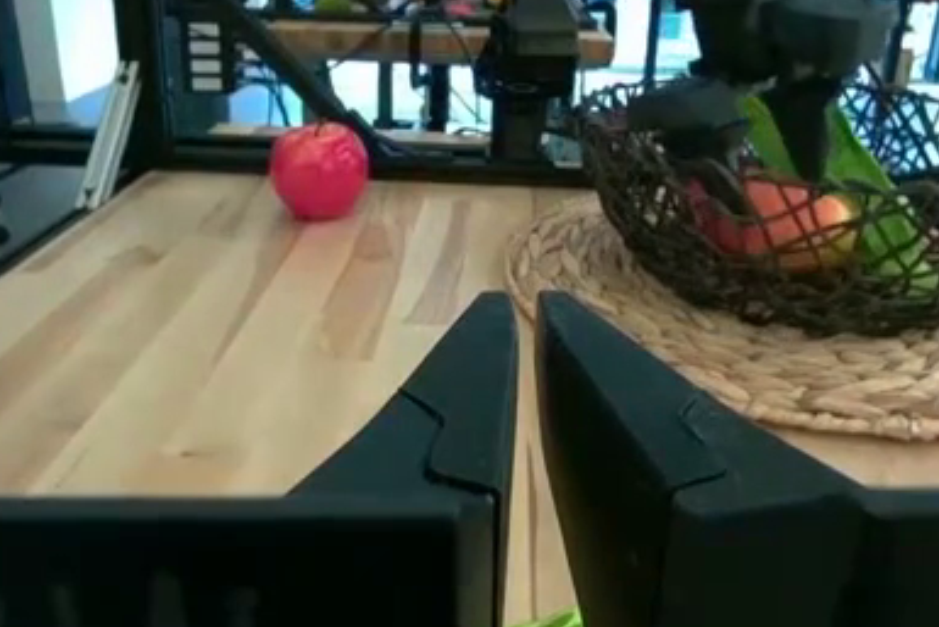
Q1. Suppose the right side of the image were blacked out. Would the part of the basket near (874, 274) be hidden?
A1. Yes

Q2. Of two statements, 'the basket near (874, 274) is left of the centre' and 'the basket near (874, 274) is right of the centre', which is false, the second or the first?
A2. The first

